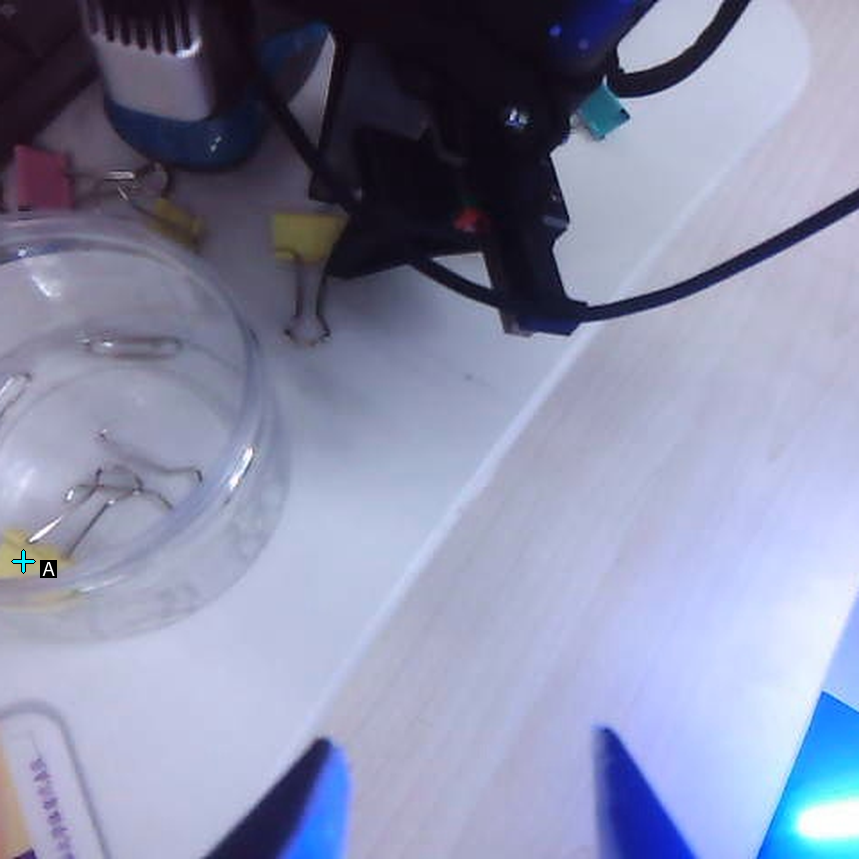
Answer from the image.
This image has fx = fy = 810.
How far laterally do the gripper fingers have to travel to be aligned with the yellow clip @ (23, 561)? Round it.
left: 14 centimetres

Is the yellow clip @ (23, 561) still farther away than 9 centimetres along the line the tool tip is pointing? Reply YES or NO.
YES

